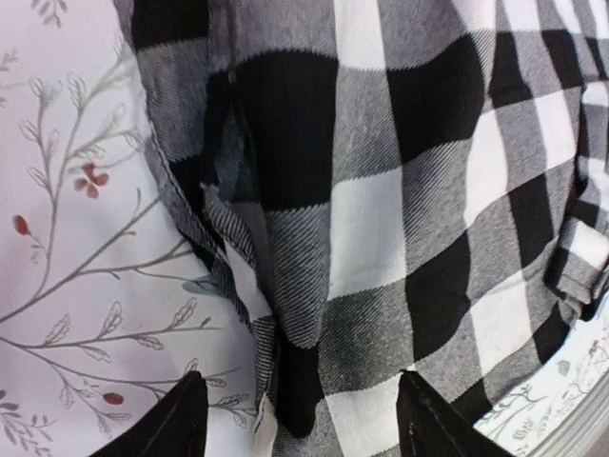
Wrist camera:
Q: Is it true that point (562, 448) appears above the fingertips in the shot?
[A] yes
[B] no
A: [B] no
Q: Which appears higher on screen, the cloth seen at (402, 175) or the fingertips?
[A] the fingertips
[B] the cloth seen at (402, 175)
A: [B] the cloth seen at (402, 175)
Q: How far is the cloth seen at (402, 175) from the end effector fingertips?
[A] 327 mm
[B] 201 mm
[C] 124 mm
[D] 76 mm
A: [D] 76 mm
